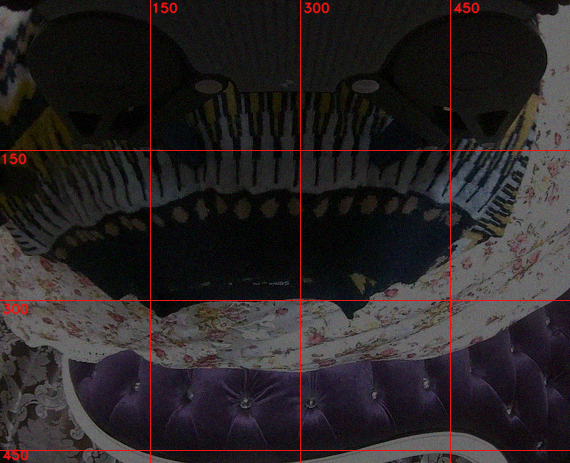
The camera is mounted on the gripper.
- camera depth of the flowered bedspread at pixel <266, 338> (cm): 27.0
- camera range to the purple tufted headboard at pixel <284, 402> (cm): 31.0
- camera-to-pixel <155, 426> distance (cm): 26.9
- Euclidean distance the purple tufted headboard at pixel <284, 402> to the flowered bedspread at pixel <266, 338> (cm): 13.1
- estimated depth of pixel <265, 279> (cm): 19.9
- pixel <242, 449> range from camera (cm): 26.3
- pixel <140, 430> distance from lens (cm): 26.1
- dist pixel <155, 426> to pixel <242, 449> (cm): 13.3
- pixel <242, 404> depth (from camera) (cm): 30.4
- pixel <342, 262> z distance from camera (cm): 18.0
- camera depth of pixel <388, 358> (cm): 32.7
